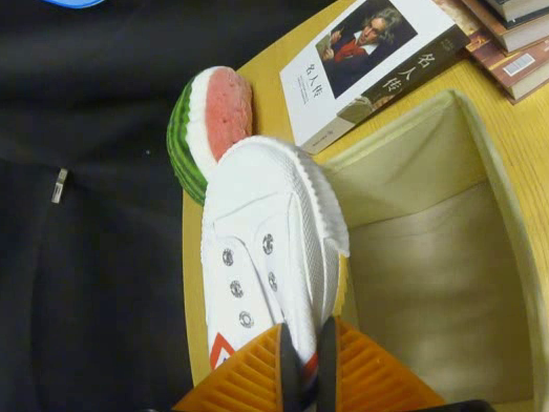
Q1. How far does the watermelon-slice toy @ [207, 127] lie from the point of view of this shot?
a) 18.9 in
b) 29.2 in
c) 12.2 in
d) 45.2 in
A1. a

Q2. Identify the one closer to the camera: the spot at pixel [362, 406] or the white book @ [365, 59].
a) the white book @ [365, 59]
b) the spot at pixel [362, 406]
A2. b

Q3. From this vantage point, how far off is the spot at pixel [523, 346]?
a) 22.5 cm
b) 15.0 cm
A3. a

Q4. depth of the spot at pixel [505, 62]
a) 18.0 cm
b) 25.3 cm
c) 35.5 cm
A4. b

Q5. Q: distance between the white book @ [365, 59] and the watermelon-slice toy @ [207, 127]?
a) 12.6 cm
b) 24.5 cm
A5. b

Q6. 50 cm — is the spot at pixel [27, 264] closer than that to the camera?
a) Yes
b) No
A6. b

